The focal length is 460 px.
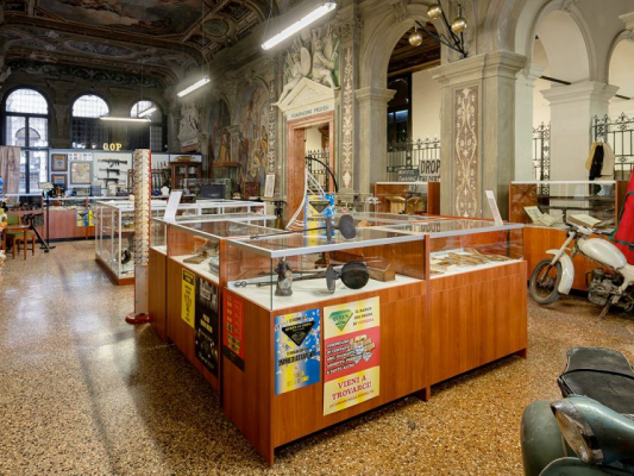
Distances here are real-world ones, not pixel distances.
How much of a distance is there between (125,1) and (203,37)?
110 inches

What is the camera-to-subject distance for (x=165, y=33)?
15317 millimetres

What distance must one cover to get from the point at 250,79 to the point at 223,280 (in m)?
12.2

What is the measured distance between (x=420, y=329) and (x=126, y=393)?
2.03 metres

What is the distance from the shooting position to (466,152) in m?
7.33

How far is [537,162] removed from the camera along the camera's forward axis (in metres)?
12.2

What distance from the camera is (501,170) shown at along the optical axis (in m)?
6.97

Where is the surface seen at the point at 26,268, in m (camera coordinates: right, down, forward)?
(-5.08, 0.53, 8.06)

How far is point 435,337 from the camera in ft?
10.1

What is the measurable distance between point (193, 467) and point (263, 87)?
1240 centimetres

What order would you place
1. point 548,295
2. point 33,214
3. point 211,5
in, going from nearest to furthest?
point 548,295, point 33,214, point 211,5

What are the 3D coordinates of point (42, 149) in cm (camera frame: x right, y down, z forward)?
(-951, -306, 1592)

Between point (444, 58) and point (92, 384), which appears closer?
point (92, 384)

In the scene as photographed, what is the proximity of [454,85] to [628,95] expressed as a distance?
8995 millimetres

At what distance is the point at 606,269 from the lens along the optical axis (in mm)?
5293

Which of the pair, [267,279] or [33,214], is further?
[33,214]

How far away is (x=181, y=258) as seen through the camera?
12.3ft

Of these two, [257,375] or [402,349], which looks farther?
[402,349]

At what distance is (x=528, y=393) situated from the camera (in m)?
3.15

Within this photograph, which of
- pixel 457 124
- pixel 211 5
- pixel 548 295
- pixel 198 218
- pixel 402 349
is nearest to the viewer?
pixel 402 349

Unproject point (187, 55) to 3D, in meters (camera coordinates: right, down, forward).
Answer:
(-4.87, -6.86, 17.35)

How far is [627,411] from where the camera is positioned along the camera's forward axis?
1218 millimetres

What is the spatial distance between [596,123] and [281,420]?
804cm
